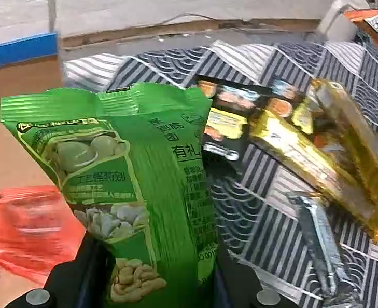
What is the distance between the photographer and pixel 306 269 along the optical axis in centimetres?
30.7

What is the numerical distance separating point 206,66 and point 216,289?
0.339 meters

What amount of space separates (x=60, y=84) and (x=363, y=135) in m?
0.337

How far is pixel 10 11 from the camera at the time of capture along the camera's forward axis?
0.709m

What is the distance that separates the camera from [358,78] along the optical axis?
0.475m

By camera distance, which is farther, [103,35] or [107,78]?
[103,35]

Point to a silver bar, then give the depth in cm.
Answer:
(324,252), 29.6 cm

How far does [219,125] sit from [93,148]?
23.1 centimetres

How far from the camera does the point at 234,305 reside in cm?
8.0

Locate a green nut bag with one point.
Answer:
[132, 200]

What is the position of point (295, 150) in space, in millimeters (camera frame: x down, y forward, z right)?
(-4, 330, 114)

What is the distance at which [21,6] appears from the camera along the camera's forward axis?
2.338 ft

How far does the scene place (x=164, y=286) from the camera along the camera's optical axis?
9.4cm

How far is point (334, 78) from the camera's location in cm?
45.7

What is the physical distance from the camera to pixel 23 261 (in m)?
0.227

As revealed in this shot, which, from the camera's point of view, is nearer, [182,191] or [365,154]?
[182,191]

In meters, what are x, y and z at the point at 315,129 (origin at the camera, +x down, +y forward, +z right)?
(-0.030, 0.368, 0.156)

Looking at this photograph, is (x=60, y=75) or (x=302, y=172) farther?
(x=302, y=172)

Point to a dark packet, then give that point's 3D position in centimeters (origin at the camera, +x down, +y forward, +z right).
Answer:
(225, 122), at (-3.1, 31.5, 3.7)

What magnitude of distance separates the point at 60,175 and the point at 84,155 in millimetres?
10
